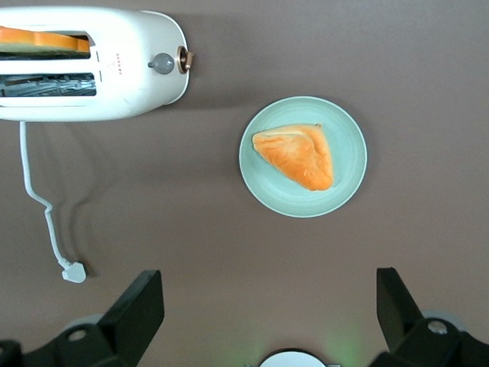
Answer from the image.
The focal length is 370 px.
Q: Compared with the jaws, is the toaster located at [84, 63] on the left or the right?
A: left
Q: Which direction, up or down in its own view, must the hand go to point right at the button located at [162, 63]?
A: up
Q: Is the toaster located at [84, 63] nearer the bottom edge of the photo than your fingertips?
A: no
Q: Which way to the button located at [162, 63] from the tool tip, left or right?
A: left
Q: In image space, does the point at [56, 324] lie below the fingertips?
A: yes
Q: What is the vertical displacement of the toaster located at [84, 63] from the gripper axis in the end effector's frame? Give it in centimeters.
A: up by 10.8 cm
